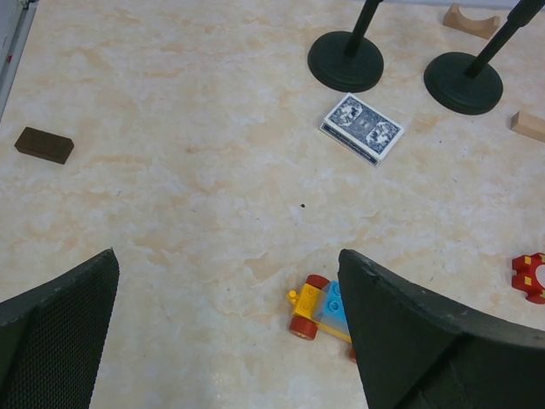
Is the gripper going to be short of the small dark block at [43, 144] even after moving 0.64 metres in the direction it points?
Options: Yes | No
No

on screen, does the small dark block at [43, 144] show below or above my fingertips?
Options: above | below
above

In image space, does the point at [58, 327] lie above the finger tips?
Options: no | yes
no

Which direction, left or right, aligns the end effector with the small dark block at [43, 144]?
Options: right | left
left

